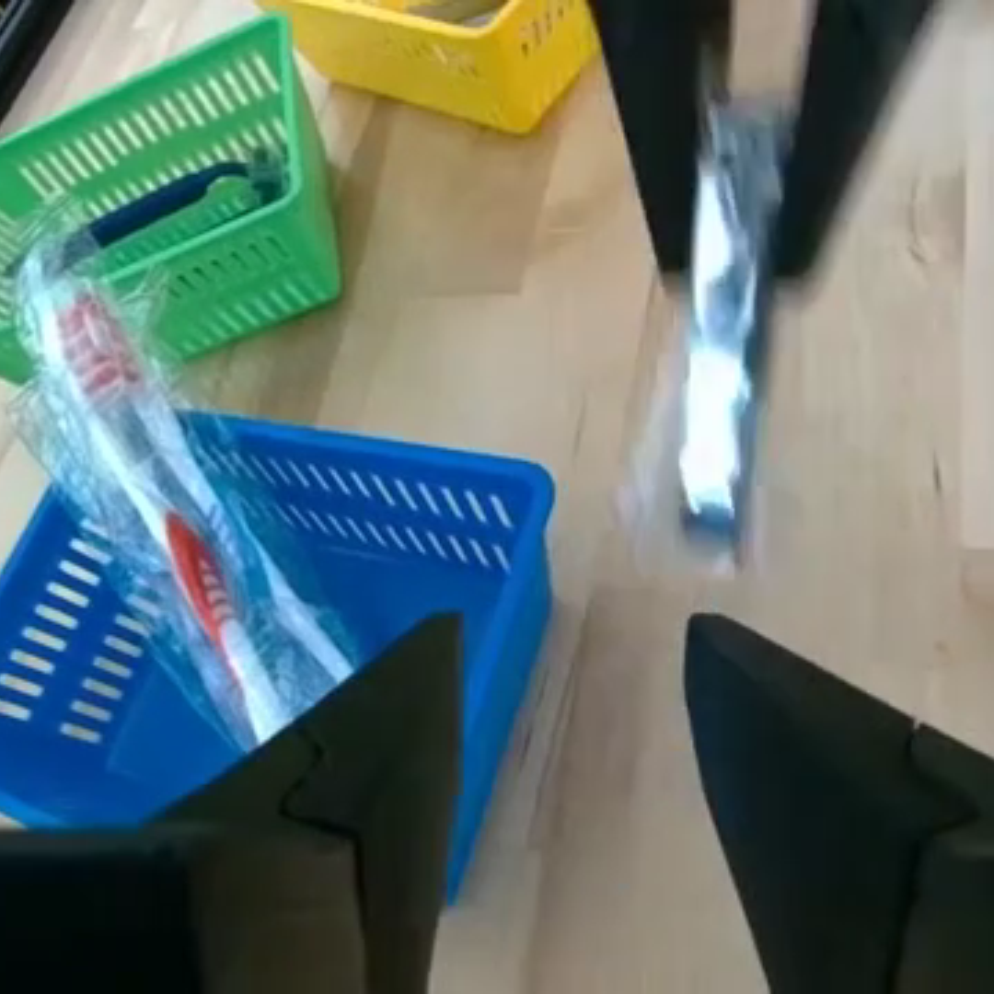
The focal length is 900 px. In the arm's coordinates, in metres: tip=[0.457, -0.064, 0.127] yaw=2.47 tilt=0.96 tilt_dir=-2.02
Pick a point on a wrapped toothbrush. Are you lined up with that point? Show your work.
Wrapped toothbrush: pixel (175, 539)
Where the gripper would land if lowered straight down: (701, 866)
Error right in the image ~ -0.114 m
Error up in the image ~ 0.071 m
Image right, in the arm's axes = (cos(yaw), sin(yaw)) = (cos(2.47), sin(2.47)) = (-0.783, 0.622)
Image up, in the arm's axes = (-sin(yaw), cos(yaw)) = (-0.622, -0.783)
Move = error right * image right + error up * image up = -0.114 * (-0.783, 0.622) + 0.071 * (-0.622, -0.783) = (0.045, -0.127) m
Target = tip + move = (0.457, -0.064) + (0.045, -0.127) = (0.502, -0.191) m
Length of the move = sqrt(0.045**2 + (-0.127)**2) = 0.135 m
Lined up (within 0.02 m)? 0.135 >= 0.02, so no
